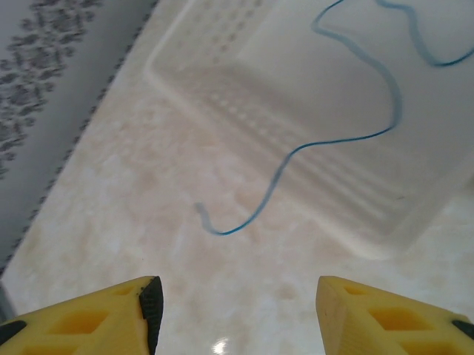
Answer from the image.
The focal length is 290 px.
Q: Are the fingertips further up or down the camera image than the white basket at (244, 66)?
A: Down
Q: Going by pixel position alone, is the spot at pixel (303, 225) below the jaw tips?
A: No
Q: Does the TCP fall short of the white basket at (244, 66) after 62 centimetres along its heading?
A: No
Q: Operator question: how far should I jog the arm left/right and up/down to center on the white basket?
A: Right by 0.9 centimetres and up by 4.7 centimetres
